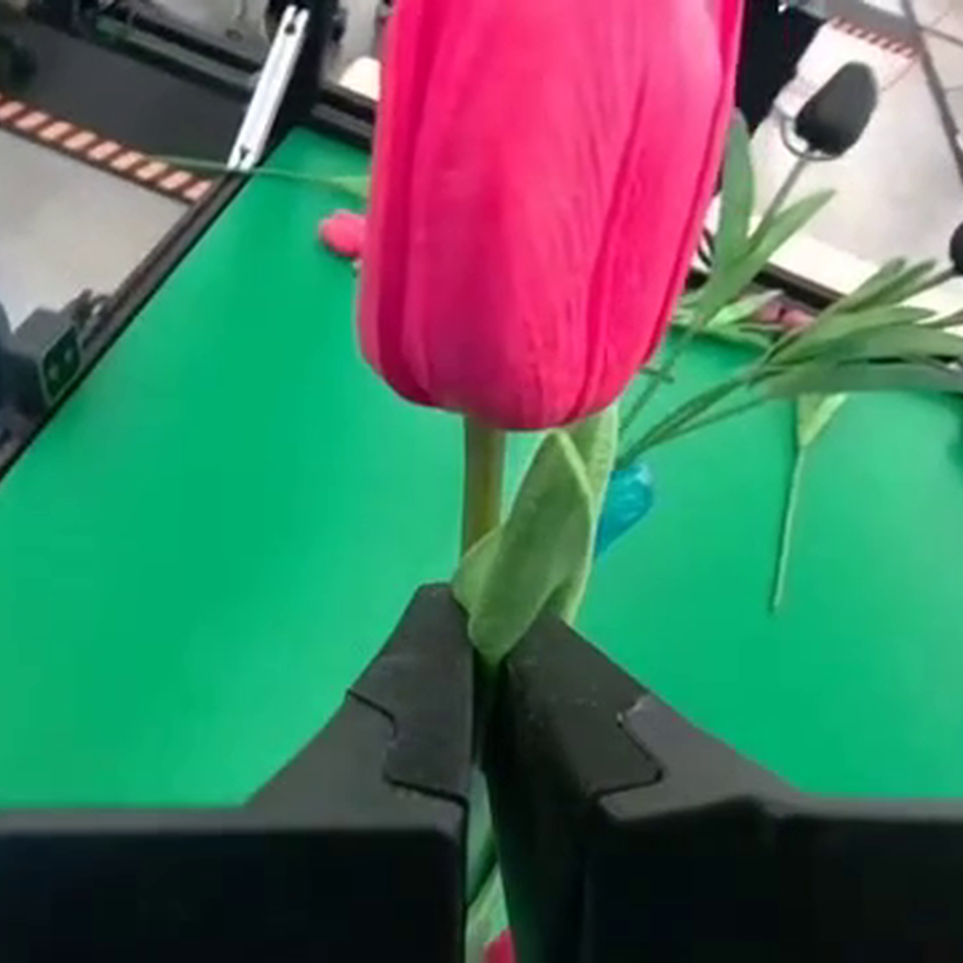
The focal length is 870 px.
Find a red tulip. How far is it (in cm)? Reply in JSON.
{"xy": [541, 201], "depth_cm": 7.9}
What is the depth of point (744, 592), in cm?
62.9
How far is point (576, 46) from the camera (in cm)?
7.5
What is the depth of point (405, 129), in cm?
8.2
